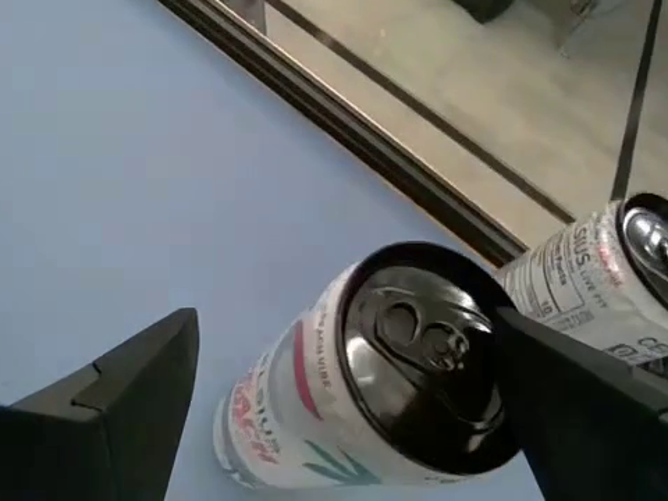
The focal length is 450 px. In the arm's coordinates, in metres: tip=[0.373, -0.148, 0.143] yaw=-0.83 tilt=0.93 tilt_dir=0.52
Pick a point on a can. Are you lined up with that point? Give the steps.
Can: at (365, 405)
Spot straight below the gripper: (351, 328)
Error right in the picture ~ 0.000 m
Error up in the picture ~ -0.019 m
Picture right, in the arm's axes = (cos(yaw), sin(yaw)) = (cos(-0.83), sin(-0.83)) = (0.675, -0.738)
Picture up, in the arm's axes = (-sin(yaw), cos(yaw)) = (0.738, 0.675)
Move = error right * picture right + error up * picture up = 0.000 * (0.675, -0.738) + (-0.019) * (0.738, 0.675) = (-0.014, -0.013) m
New position = tip + move = (0.373, -0.148) + (-0.014, -0.013) = (0.359, -0.161) m
Distance to move = sqrt((-0.014)**2 + (-0.013)**2) = 0.019 m
Lined up (within 0.02 m)? 0.019 < 0.02, so yes
